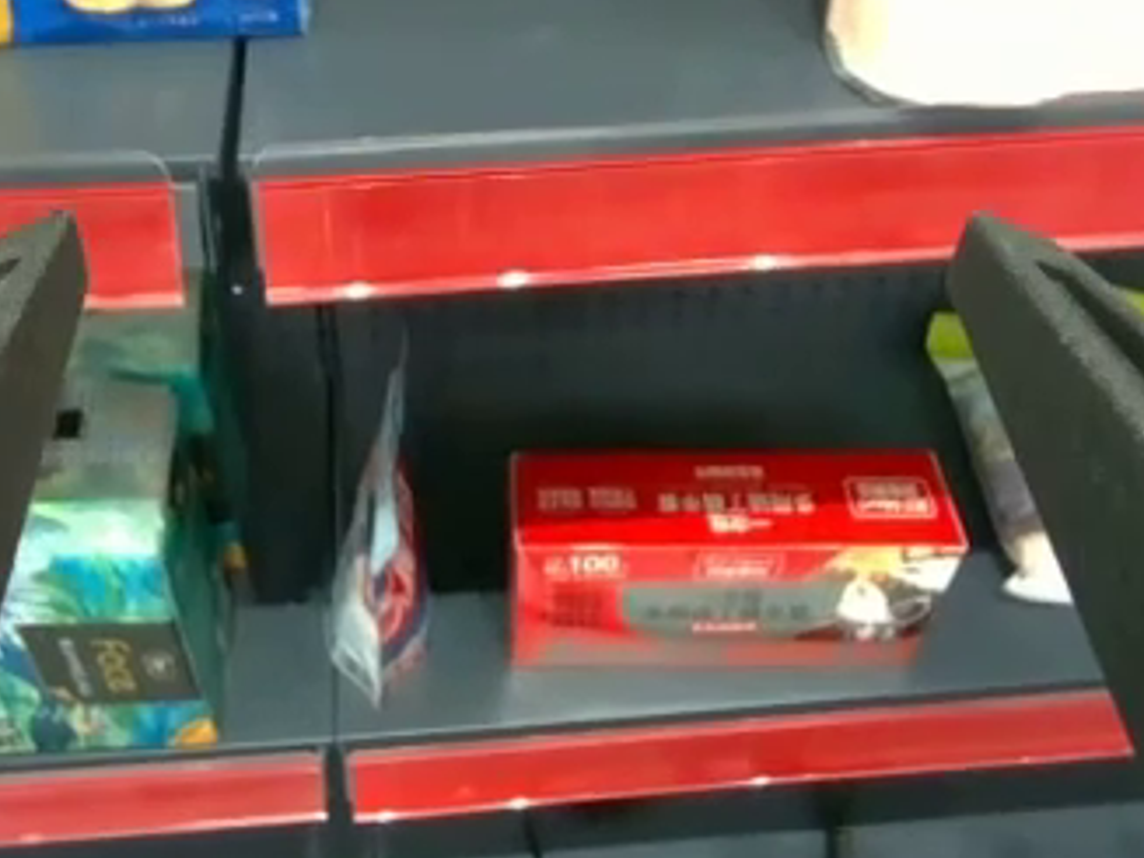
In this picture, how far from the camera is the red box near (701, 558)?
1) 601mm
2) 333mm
1)
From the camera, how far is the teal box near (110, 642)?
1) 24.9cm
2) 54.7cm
2)
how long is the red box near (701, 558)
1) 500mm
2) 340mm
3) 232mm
3)
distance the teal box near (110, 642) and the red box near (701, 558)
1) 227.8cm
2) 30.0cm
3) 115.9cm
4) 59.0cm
2)
